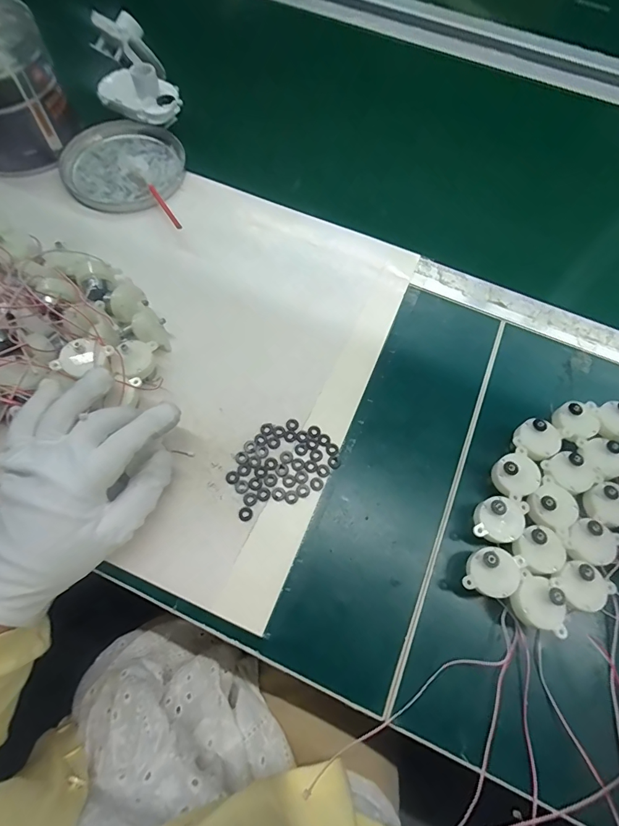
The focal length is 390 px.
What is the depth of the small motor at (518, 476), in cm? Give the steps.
Endpoints: (502, 457), (530, 494)
Actual size: about 3.7 cm
Size in the image = sqrt((530 - 502)^2 + (494 - 457)^2) = 46 px
Depth = focal length * actual size / size in the image = 390 * 3.7 / 46 = 31.4 cm
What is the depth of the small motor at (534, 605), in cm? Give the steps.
Endpoints: (510, 596), (566, 616)
Actual size: about 4.0 cm
Size in the image = sqrt((566 - 510)^2 + (616 - 596)^2) = 59 px
Depth = focal length * actual size / size in the image = 390 * 4.0 / 59 = 26.4 cm
